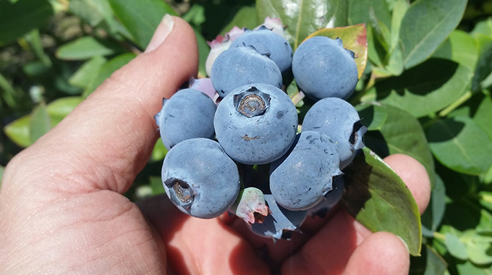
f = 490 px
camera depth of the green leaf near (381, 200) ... 0.165 meters
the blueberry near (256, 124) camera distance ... 0.121 meters
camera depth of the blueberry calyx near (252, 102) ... 0.122 meters
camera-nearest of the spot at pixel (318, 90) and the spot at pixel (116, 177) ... the spot at pixel (318, 90)
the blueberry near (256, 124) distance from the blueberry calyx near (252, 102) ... 0.006 meters
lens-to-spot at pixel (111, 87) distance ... 0.190 meters
